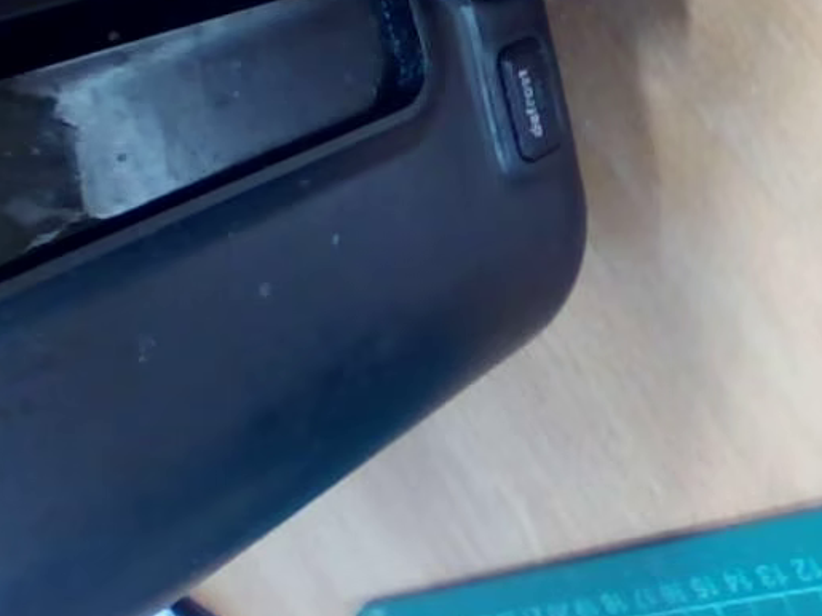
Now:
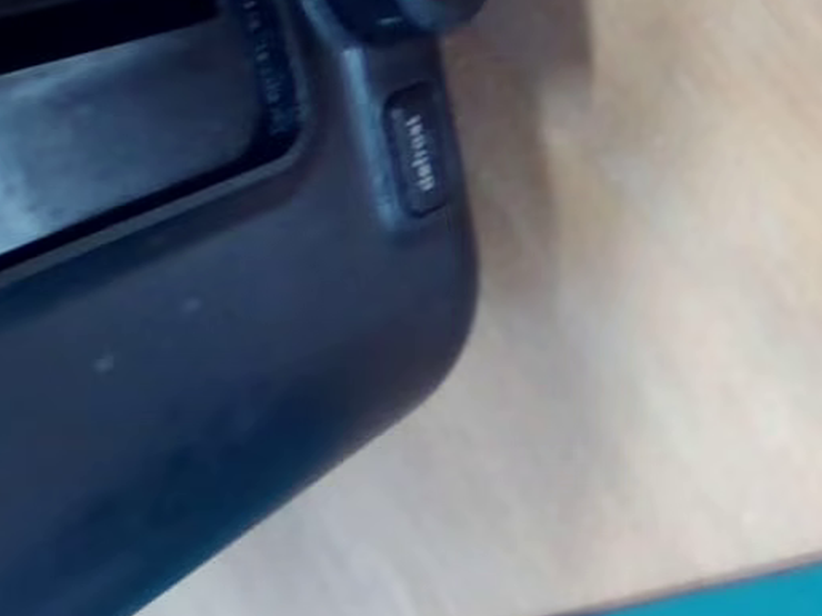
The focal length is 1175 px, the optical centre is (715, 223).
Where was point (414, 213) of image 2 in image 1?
[526, 158]
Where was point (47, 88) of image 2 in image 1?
[186, 49]
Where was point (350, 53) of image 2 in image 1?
[465, 10]
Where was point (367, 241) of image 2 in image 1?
[485, 185]
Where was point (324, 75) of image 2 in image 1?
[442, 31]
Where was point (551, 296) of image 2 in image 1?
[654, 236]
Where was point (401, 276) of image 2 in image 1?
[515, 219]
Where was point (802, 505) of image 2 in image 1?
out of view
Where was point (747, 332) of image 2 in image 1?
out of view
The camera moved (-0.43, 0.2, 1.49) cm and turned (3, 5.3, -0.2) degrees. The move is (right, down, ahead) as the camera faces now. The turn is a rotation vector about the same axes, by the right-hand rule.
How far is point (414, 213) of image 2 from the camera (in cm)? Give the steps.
Match in image 1: (526, 158)
Lens distortion: small
Without the rotation = (526, 158) rotated by (-3, -5.3, 0.2) degrees = (413, 218)
Parallax in y = 218 - 213 = 5 px, too small to triangulate
Depth ~ 28.3 cm
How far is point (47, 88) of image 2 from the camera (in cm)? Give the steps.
Match in image 1: (186, 49)
Lens distortion: too large to triangulate
Depth ~ 20.6 cm
